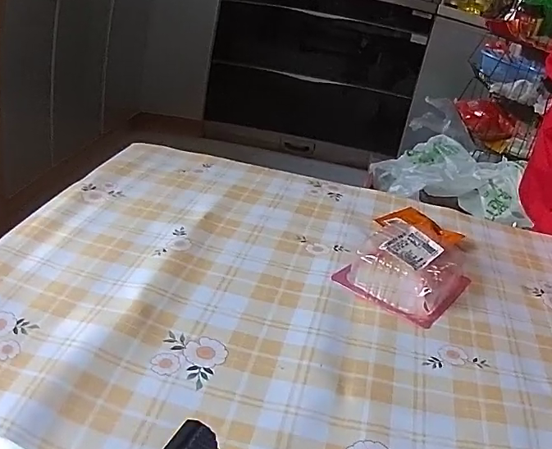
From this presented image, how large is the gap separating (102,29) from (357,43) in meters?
1.037

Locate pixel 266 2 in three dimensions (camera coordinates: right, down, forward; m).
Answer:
(-0.089, -0.938, 2.023)

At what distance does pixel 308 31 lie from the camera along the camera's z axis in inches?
80.31

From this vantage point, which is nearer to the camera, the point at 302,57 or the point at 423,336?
the point at 423,336

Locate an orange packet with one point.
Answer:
[421, 222]

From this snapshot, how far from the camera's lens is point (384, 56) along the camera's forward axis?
79.22 inches

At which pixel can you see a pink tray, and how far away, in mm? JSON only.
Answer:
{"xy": [400, 276], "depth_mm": 521}

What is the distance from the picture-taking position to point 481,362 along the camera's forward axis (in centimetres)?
45.8

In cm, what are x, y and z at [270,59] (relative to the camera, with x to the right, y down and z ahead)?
(-5.3, -71.3, 213.3)

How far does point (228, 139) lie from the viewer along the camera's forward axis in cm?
230.0

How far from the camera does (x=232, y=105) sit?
2267mm

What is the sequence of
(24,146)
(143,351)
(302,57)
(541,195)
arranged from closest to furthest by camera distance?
1. (143,351)
2. (541,195)
3. (24,146)
4. (302,57)

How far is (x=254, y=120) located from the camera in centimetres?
227.7

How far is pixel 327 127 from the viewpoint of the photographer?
221.4 centimetres

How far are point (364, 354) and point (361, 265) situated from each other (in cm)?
12.6

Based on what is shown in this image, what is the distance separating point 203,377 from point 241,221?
0.280 metres

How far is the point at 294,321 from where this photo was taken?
0.491 metres

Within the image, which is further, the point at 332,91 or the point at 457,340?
the point at 332,91

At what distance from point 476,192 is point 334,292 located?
982 millimetres
